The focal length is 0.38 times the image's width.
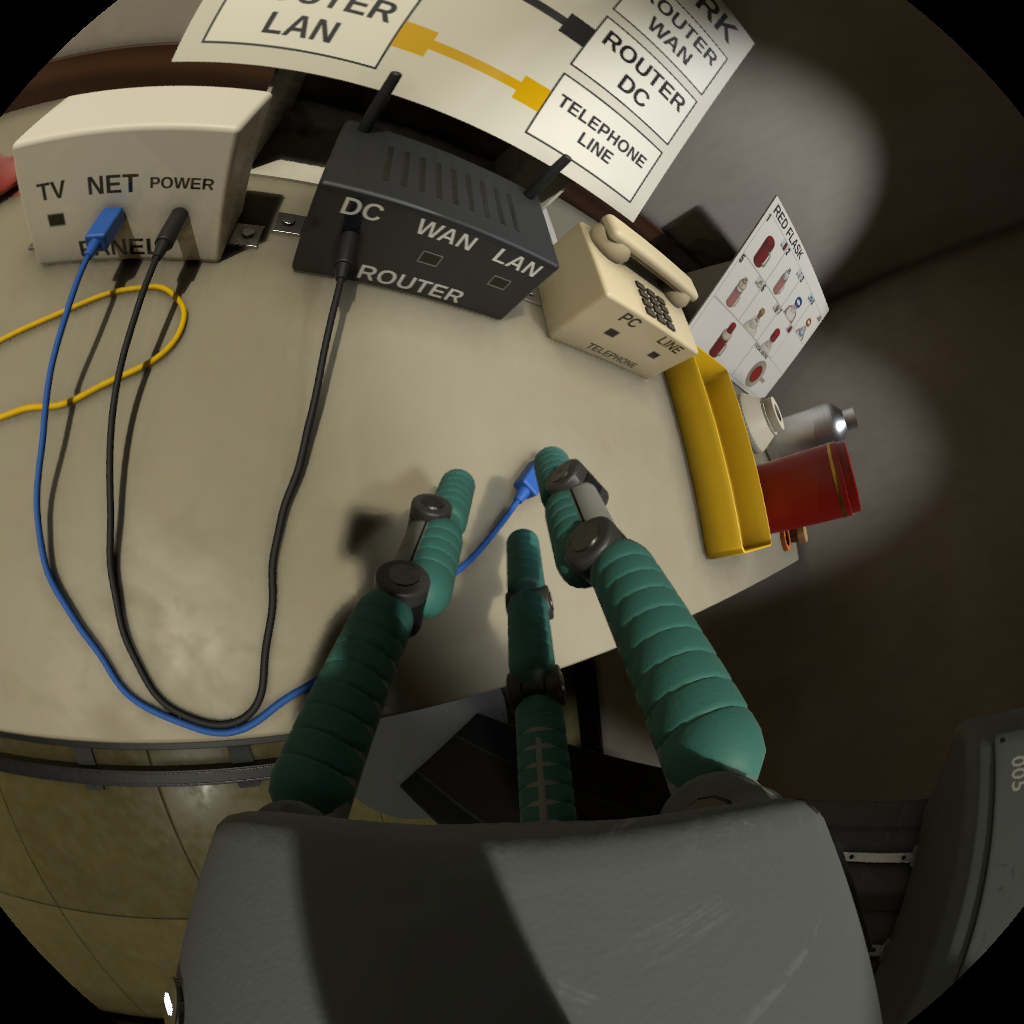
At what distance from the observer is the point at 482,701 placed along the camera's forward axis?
841mm

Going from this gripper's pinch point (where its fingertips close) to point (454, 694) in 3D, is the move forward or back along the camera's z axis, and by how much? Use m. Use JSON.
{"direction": "forward", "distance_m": 0.037}

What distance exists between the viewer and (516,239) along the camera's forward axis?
21.3 centimetres

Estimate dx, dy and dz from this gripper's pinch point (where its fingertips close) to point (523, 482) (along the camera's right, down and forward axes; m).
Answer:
(0.008, -0.019, 0.087)

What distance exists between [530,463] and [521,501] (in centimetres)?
3.2

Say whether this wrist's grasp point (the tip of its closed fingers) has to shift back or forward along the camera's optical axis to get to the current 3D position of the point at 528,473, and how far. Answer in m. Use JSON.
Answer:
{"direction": "forward", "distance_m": 0.090}

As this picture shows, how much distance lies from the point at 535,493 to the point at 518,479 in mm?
15

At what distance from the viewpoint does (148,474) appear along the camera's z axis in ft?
0.424

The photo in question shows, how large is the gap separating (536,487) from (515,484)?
14 mm

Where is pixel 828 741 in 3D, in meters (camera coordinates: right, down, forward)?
(0.791, 0.574, 0.623)

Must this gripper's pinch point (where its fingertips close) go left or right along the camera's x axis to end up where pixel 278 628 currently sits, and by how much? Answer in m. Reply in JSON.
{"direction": "left", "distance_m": 0.111}

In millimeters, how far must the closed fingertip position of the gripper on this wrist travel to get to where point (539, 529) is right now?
104

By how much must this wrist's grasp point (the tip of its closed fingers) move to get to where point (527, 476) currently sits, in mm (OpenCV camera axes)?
(11, -23, 88)

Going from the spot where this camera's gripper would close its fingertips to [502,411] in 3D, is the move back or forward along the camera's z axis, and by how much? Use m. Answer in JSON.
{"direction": "forward", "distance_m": 0.105}

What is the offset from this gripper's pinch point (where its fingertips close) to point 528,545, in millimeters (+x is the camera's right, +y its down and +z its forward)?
(8, 16, 6)

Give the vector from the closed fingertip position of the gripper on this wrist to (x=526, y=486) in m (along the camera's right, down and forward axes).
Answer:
(0.010, -0.016, 0.088)

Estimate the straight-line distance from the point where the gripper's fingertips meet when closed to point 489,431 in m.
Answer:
0.110

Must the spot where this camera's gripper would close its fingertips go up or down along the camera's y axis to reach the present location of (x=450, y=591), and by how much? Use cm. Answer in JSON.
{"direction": "down", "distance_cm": 2.3}

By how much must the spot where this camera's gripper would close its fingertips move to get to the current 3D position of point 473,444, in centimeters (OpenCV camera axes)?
(-2.5, -4.3, 8.4)

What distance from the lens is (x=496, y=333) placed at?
0.943 feet
